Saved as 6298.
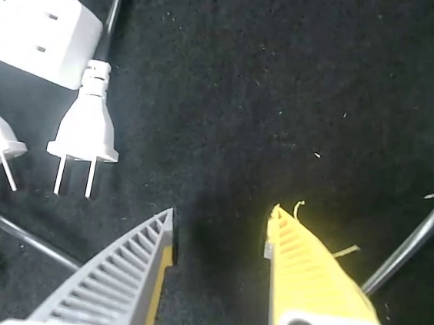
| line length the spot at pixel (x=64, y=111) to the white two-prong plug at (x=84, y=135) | 2.2 centimeters |
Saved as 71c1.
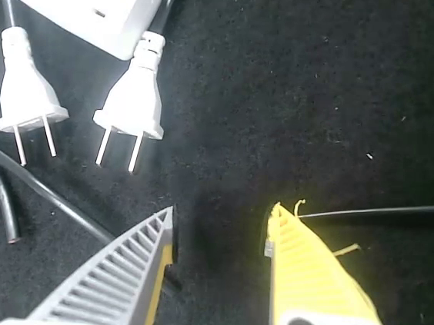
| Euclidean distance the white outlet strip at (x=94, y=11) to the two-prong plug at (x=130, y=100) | 3.2 centimeters |
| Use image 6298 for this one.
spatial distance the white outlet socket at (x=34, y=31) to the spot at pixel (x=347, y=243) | 13.3 centimeters |
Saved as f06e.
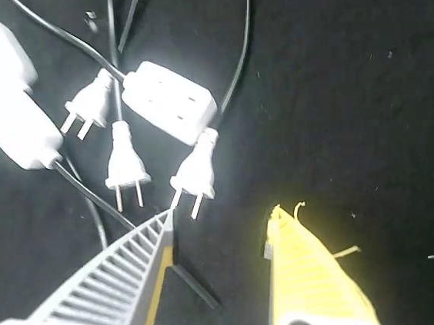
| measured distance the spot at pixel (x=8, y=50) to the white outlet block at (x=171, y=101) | 12.9 centimeters |
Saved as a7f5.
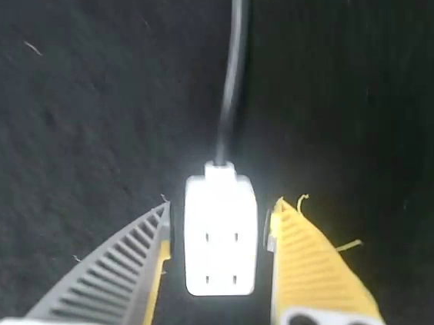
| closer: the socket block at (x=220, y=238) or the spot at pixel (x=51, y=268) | The socket block at (x=220, y=238) |
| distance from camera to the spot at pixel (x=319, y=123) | 14.9 centimeters |
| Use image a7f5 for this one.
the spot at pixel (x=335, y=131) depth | 15.1 centimeters |
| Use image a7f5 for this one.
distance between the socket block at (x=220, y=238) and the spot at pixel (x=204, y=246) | 0.7 centimeters |
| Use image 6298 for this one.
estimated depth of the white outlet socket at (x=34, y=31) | 12.2 centimeters |
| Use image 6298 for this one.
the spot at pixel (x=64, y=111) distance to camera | 14.1 centimeters |
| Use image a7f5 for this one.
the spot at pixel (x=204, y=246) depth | 13.2 centimeters |
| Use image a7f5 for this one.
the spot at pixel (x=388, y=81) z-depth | 14.4 centimeters |
